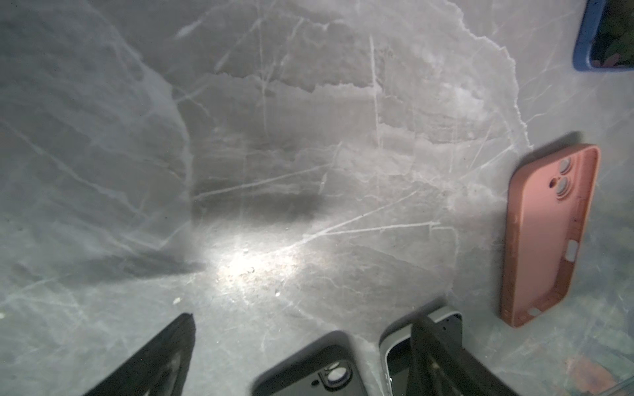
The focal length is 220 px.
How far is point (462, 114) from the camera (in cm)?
13.6
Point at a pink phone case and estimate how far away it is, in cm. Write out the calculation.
Pixel: (551, 188)
Edge pixels: (522, 325), (559, 151)
Span in the image = sqrt((559 - 522)^2 + (325 - 151)^2) = 178 px
Real span: about 15.4 cm
Depth = focal length * real span / span in the image = 220 * 15.4 / 178 = 19.0 cm
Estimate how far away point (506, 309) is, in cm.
20.1
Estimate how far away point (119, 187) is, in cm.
9.5
